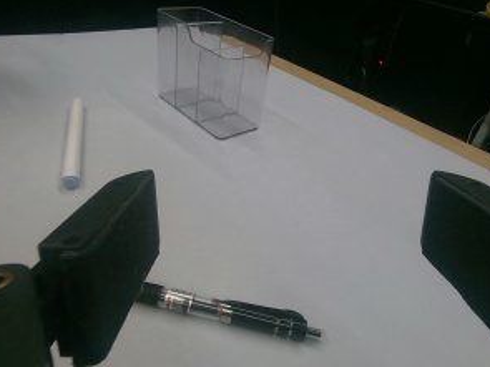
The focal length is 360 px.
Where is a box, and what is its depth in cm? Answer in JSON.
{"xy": [215, 53], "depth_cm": 33.4}
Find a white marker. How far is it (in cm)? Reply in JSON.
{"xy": [75, 130], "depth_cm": 32.9}
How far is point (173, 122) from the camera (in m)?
0.391
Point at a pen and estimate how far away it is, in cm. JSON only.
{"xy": [283, 322], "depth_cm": 19.9}
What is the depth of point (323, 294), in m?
0.230
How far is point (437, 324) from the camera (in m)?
0.223
